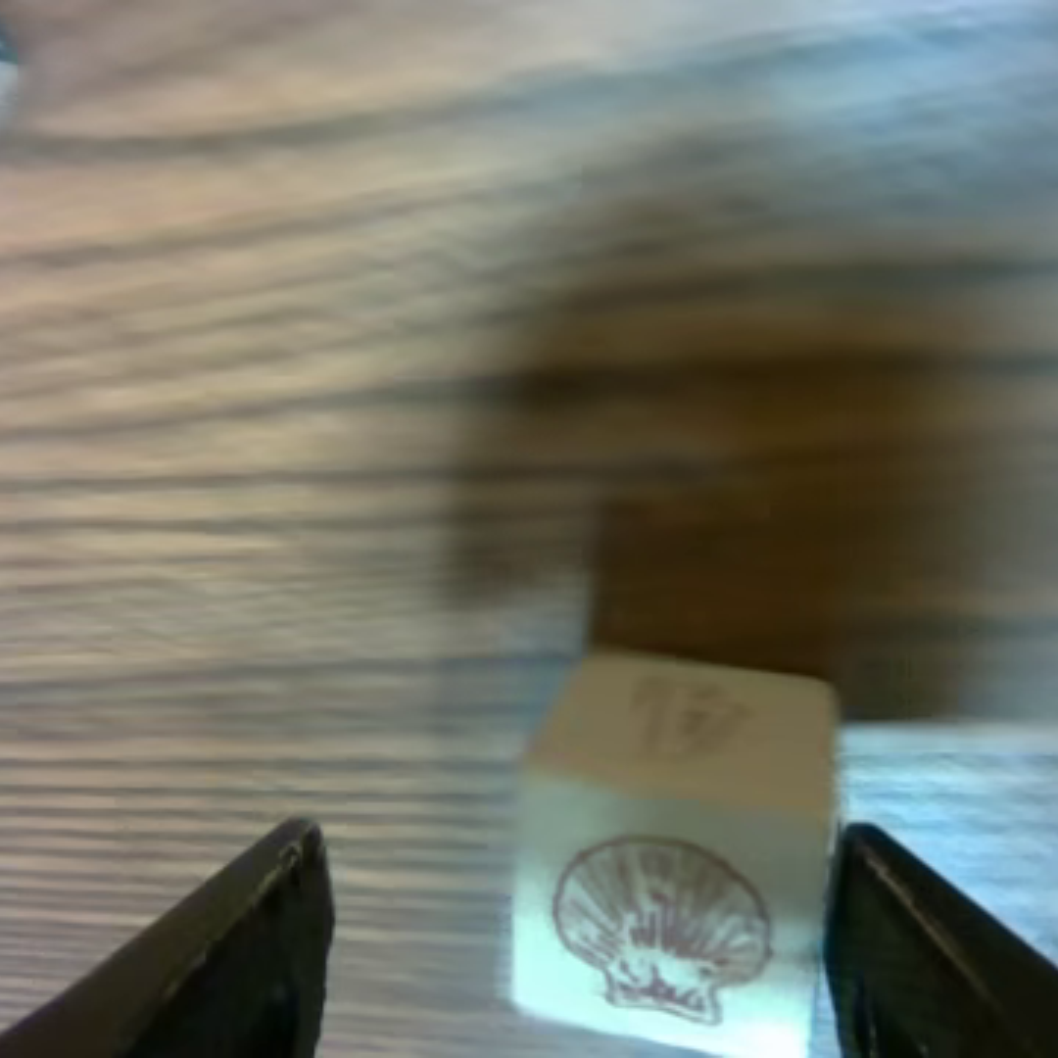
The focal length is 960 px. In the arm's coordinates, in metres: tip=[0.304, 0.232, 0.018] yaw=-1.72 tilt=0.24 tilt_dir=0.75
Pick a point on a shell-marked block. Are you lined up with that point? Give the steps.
Shell-marked block: at (677, 853)
Going straight down, the gripper lands at: (571, 874)
Error right in the picture ≈ 0.010 m
Error up in the picture ≈ 0.006 m
Picture right, in the arm's axes = (cos(yaw), sin(yaw)) = (cos(-1.72), sin(-1.72)) = (-0.149, -0.989)
Picture up, in the arm's axes = (-sin(yaw), cos(yaw)) = (0.989, -0.149)
Move = error right × picture right + error up × picture up = 0.010 × (-0.149, -0.989) + 0.006 × (0.989, -0.149) = (0.004, -0.011) m
New position = tip + move = (0.304, 0.232) + (0.004, -0.011) = (0.308, 0.221) m
Distance to move = √(0.004² + (-0.011)²) = 0.012 m
Lined up (within 0.02 m)? 0.012 < 0.02, so yes
